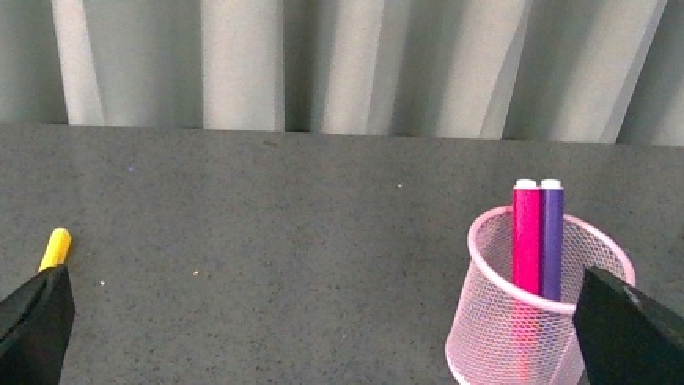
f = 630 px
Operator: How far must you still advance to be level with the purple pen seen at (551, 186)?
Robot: About 228 millimeters
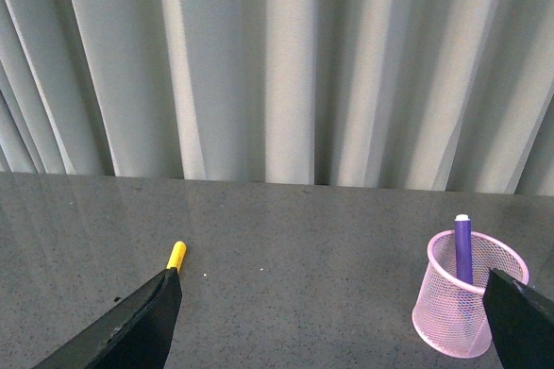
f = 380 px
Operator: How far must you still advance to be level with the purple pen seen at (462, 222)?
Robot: About 233 millimeters
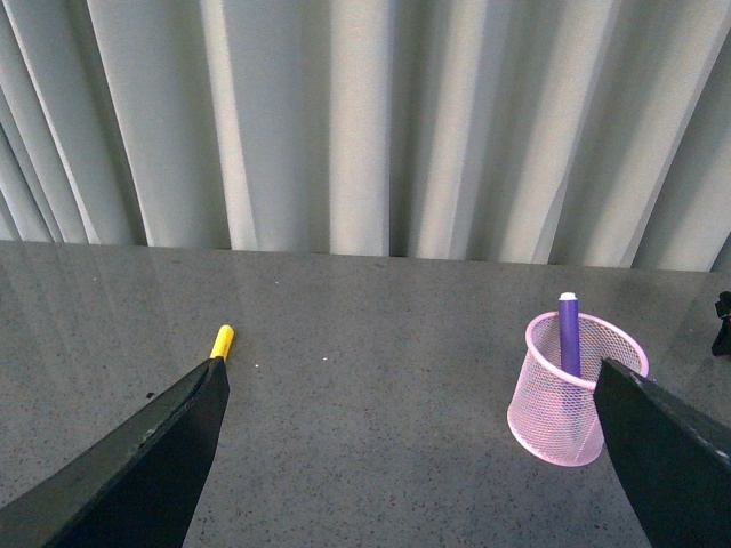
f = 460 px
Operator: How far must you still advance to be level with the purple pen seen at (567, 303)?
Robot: About 234 millimeters
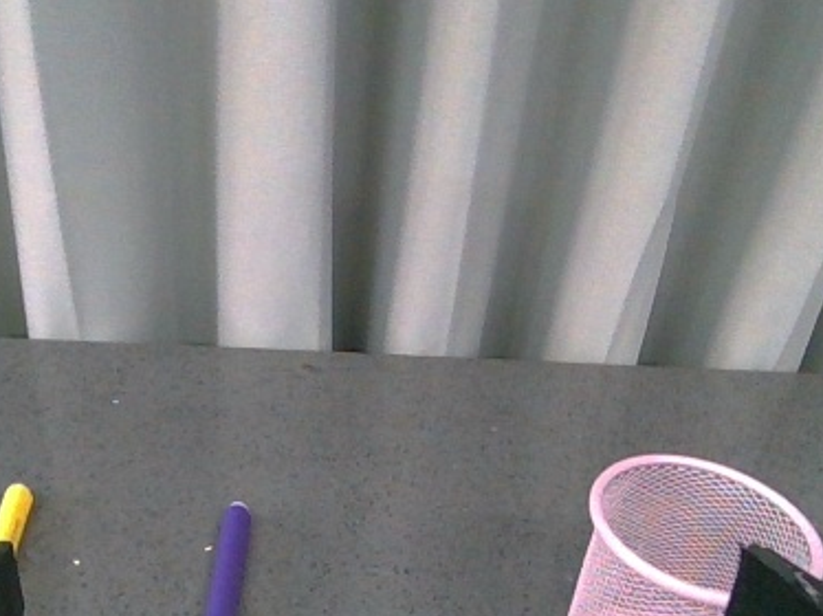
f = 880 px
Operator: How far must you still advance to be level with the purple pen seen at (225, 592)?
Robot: About 251 millimeters
